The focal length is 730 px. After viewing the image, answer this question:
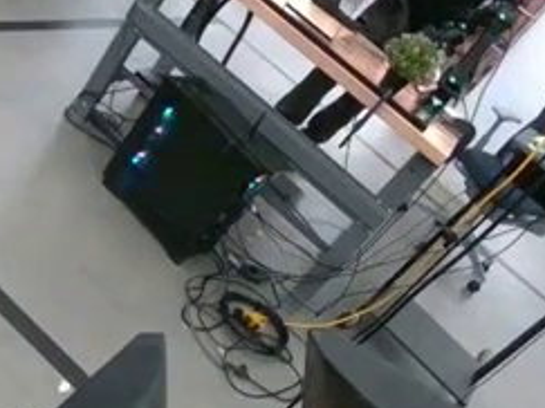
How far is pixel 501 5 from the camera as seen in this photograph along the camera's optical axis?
2823 millimetres

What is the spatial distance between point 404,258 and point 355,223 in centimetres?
43.2

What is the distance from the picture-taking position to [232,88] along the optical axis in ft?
8.429

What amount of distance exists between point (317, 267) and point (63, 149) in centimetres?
107.2

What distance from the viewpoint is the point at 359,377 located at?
8.9 centimetres

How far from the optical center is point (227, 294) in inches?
102.82

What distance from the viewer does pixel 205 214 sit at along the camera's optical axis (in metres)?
2.542

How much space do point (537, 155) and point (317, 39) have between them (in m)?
0.809

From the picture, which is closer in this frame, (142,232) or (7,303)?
(7,303)

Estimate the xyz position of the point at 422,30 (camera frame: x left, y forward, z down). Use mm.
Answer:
(-528, 2765, -627)

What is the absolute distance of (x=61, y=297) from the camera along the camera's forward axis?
205.8 cm

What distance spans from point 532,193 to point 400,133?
0.519 metres

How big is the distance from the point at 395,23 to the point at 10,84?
4.870 ft

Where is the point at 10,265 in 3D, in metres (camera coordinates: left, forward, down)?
(0.762, 2.010, 0.179)

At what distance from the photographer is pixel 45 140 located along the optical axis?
8.594ft

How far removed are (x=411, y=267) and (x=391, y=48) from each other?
96.4 centimetres

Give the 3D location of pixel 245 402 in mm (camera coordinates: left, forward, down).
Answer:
(90, 2252, 622)

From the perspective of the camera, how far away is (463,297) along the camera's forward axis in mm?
3753

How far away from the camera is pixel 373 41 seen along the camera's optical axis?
2824 mm

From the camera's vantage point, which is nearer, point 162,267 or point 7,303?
point 7,303

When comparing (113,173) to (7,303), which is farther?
(113,173)
